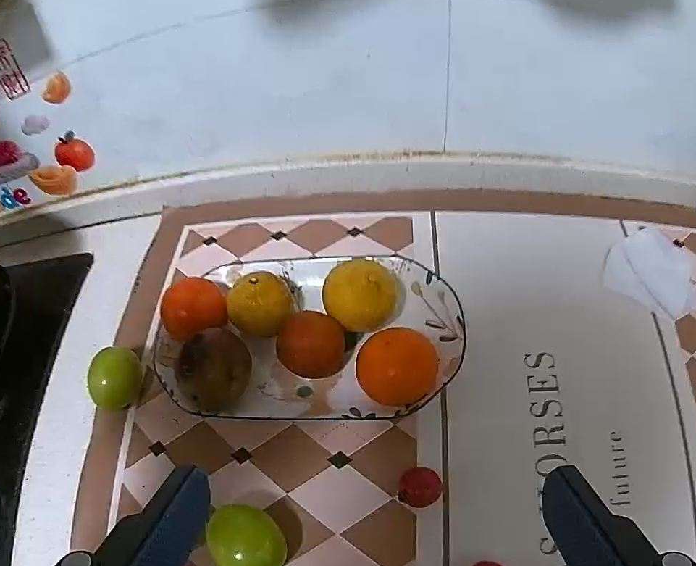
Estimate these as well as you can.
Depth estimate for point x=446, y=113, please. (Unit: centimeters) 44
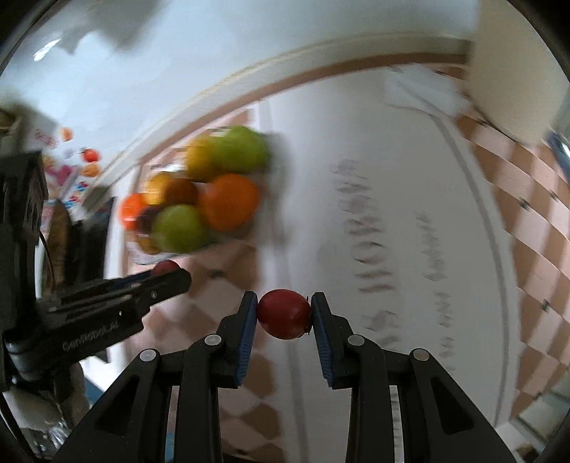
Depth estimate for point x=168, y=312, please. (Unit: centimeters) 27
